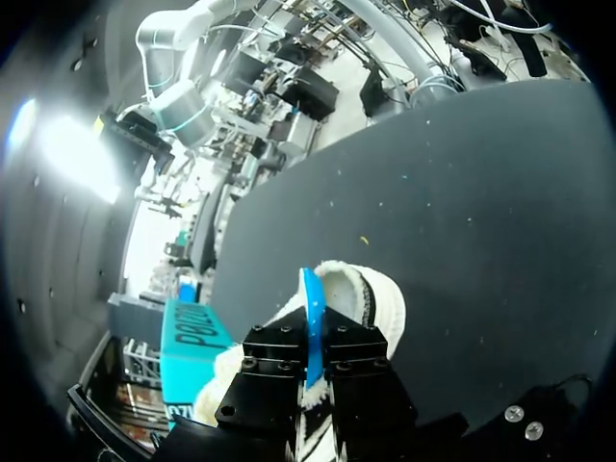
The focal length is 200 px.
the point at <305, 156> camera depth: 182.4 cm
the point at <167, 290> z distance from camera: 409.1 cm
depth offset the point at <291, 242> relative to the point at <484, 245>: 19.1 cm
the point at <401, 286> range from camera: 14.4 cm
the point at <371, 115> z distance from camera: 86.7 cm
